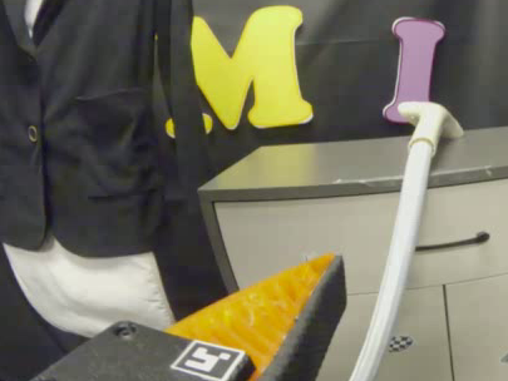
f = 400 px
> I want to know how far the spot at (x=378, y=323) is from the spot at (x=416, y=176).
Options: 17.8 cm | 29.5 cm
17.8 cm
> Check whether the distance from the camera to the spot at (x=271, y=177) exceeds 29 cm.
Options: Yes | No
Yes
> What's the camera's distance to the spot at (x=378, y=323)?
Options: 18.9 cm | 36.3 cm
36.3 cm
> Using depth, how far is the spot at (x=188, y=94) from the spot at (x=271, y=177)?
Options: 44.7 cm | 19.3 cm | 29.4 cm
19.3 cm
> What's the z-distance of the spot at (x=416, y=176) from the camera?
Options: 55.1 cm | 38.8 cm
38.8 cm
> What depth would a depth sensor at the camera report for the spot at (x=188, y=94)?
Options: 86.3 cm | 37.5 cm | 56.9 cm
56.9 cm
